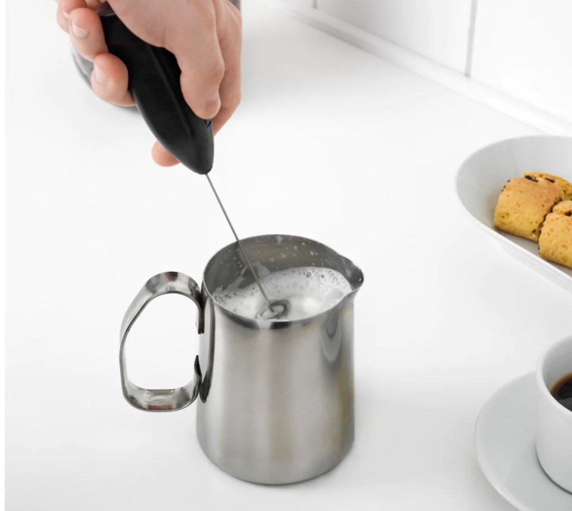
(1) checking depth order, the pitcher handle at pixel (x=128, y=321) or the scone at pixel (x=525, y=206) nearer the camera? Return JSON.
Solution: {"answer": "pitcher handle"}
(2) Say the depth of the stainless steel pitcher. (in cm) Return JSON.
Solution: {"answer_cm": 66.6}
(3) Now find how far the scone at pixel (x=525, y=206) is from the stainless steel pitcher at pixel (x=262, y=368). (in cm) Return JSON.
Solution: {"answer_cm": 30.6}
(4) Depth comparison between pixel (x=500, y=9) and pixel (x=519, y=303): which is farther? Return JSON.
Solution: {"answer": "pixel (x=500, y=9)"}
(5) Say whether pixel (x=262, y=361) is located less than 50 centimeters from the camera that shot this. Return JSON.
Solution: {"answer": false}
